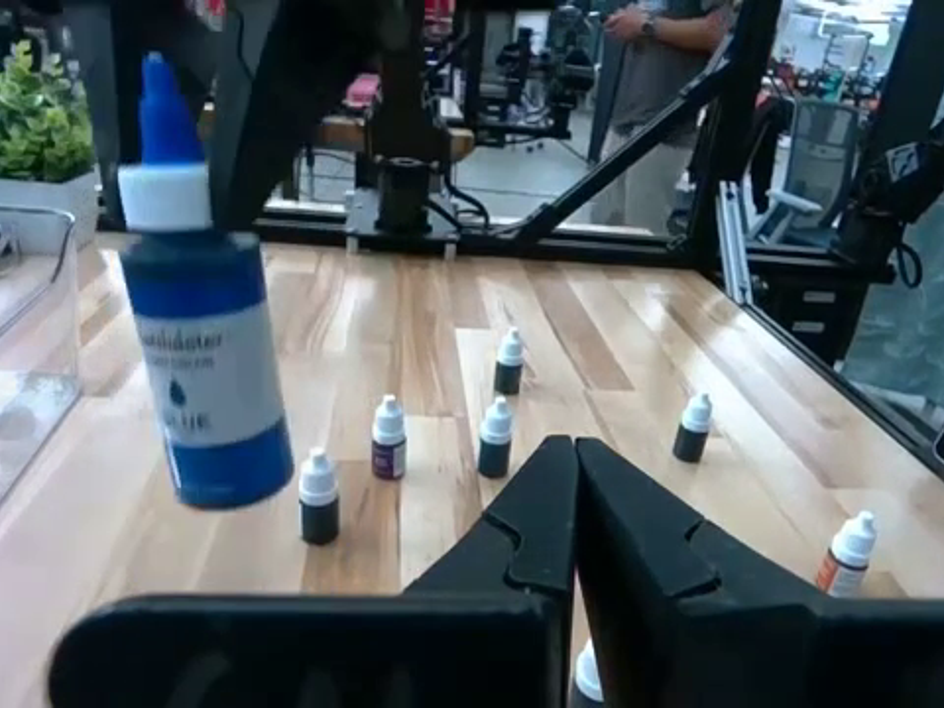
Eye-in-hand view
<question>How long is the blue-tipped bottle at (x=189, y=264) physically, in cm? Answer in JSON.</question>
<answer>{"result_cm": 12.0}</answer>
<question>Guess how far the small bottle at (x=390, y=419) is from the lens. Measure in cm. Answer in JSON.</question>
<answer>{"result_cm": 35.0}</answer>
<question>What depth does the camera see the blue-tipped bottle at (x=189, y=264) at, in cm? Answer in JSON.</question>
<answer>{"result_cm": 15.9}</answer>
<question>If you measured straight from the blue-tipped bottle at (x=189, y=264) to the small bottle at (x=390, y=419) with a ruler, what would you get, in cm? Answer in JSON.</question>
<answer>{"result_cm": 20.0}</answer>
